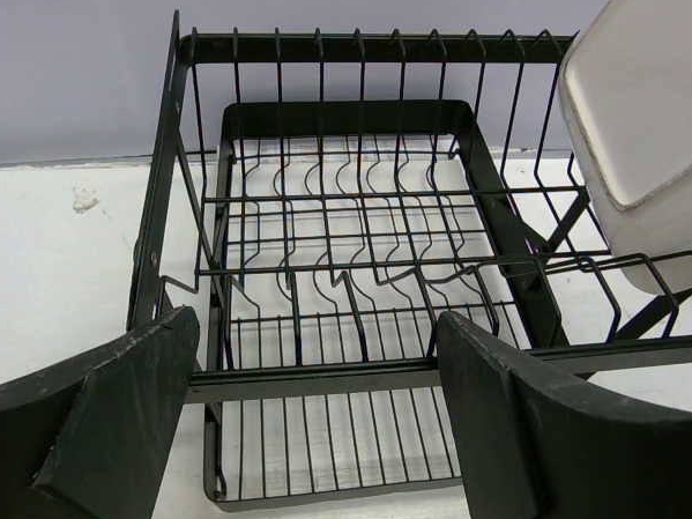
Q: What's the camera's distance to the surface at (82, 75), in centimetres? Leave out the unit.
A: 45
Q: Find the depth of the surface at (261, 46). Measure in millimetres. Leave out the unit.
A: 258
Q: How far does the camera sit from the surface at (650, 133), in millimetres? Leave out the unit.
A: 198
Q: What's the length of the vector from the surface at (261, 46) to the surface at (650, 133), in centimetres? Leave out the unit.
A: 20
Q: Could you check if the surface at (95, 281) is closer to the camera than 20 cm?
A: no
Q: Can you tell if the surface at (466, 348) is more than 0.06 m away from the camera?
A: yes
